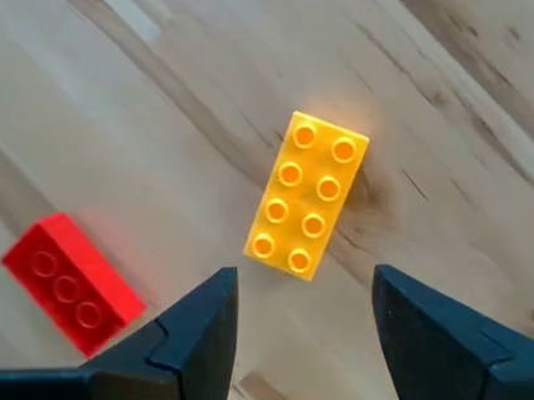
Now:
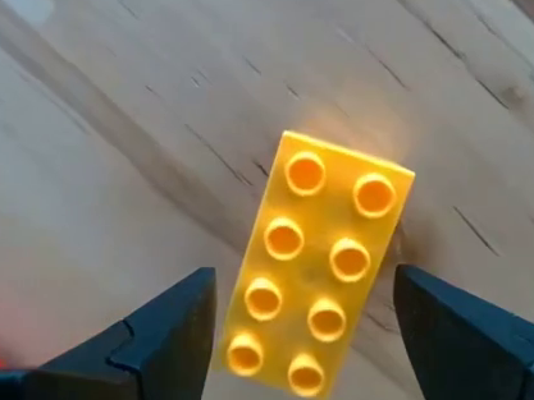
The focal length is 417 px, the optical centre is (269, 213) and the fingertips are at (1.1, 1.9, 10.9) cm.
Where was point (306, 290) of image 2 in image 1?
[302, 205]
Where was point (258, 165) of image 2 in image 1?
[277, 134]
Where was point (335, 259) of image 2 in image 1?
[320, 186]
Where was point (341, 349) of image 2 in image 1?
[321, 244]
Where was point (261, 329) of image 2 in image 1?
[274, 228]
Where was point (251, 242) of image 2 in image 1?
[271, 175]
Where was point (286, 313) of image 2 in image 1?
[289, 219]
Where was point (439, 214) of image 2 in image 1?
[392, 172]
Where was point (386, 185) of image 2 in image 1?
[350, 144]
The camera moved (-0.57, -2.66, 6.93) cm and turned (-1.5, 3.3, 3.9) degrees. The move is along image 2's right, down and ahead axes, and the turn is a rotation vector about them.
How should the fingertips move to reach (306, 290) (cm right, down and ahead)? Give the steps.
Match in image 1: (302, 205)
Lens distortion: small
Without the rotation = (302, 205) rotated by (1.5, -3.3, -3.9) degrees = (277, 193)
Disparity in y = 193 - 290 = -97 px
Pixels from centre = 193 - 213 = -20 px
Depth = (focal length * move down - pixels from centre * move ahead) / disparity = (417 * (-2.66) - (-20) * 6.93) / (-97) = (-1109.22 - (-138.6)) / (-97) = -970.62 / (-97) = 10.0 cm
Right of the camera = (x - centre x) * depth / focal length = (306 - 269) * 10.0 / 417 = 0.9 cm
Down from the camera = (y - centre y) * depth / focal length = (290 - 213) * 10.0 / 417 = 1.8 cm
From the fingertips = (right, down, depth) - fingertips = (0.9, 1.8, 10.0) - (1.1, 1.9, 10.9) = (-0.2, -0.1, -0.9) cm
Between the fingers? yes
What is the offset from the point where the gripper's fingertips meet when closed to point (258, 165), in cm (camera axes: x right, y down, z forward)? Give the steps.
Match in image 1: (277, 134)
Lens distortion: small
Without the rotation = (277, 134) rotated by (1.5, -3.3, -3.9) degrees = (247, 123)
Disparity in y = 123 - 165 = -42 px
Pixels from centre = 123 - 213 = -90 px
Depth = (focal length * move down - pixels from centre * move ahead) / disparity = (417 * (-2.66) - (-90) * 6.93) / (-42) = (-1109.22 - (-623.7)) / (-42) = -485.52 / (-42) = 11.6 cm
Right of the camera = (x - centre x) * depth / focal length = (258 - 269) * 11.6 / 417 = -0.3 cm
Down from the camera = (y - centre y) * depth / focal length = (165 - 213) * 11.6 / 417 = -1.3 cm
From the fingertips = (right, down, depth) - fingertips = (-0.3, -1.3, 11.6) - (1.1, 1.9, 10.9) = (-1.4, -3.2, 0.7) cm
Between the fingers? no
